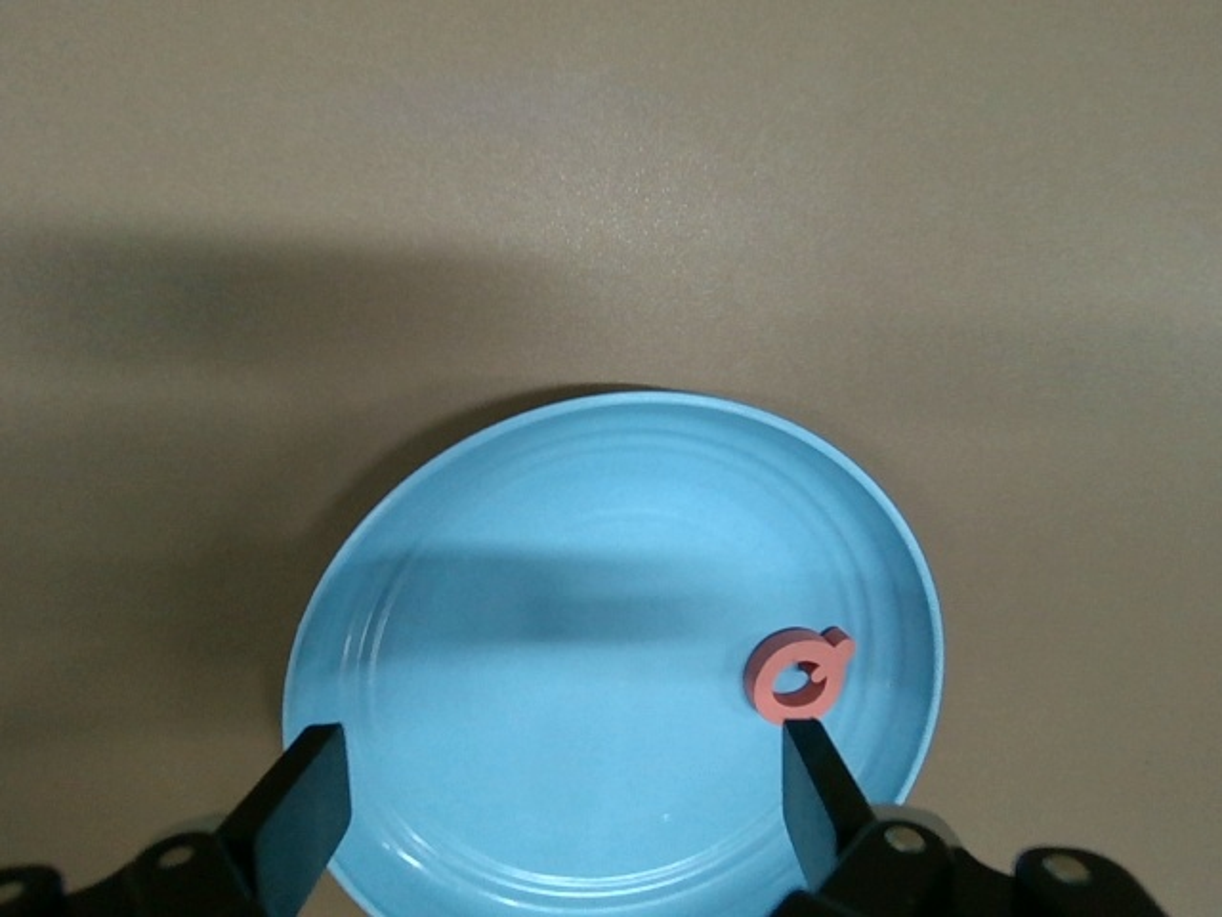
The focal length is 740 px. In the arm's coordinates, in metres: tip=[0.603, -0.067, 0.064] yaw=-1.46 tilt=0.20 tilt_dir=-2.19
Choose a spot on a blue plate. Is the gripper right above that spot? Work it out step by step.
Blue plate: at (527, 639)
Where the gripper would land: (545, 605)
Gap right in the picture ~ -0.005 m
Gap up in the picture ~ -0.011 m
Picture right, in the arm's axes = (cos(yaw), sin(yaw)) = (cos(-1.46), sin(-1.46)) = (0.111, -0.994)
Picture up, in the arm's axes = (-sin(yaw), cos(yaw)) = (0.994, 0.111)
Move = gap right * picture right + gap up * picture up = -0.005 * (0.111, -0.994) + (-0.011) * (0.994, 0.111) = (-0.011, 0.004) m
New position = tip + move = (0.603, -0.067) + (-0.011, 0.004) = (0.592, -0.063) m
Distance to move = sqrt((-0.011)**2 + 0.004**2) = 0.012 m
Lined up (within 0.02 m)? 0.012 < 0.02, so yes
